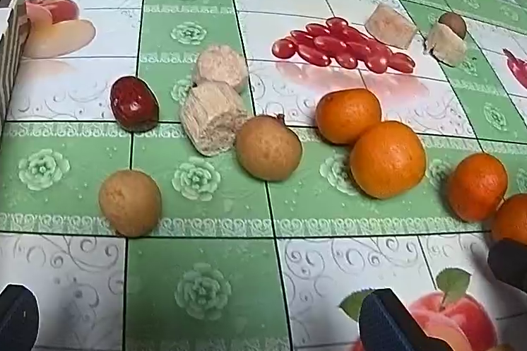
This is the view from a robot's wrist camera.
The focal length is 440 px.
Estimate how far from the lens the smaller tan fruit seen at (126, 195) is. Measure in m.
0.154 meters
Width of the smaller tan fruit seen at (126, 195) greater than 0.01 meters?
Yes
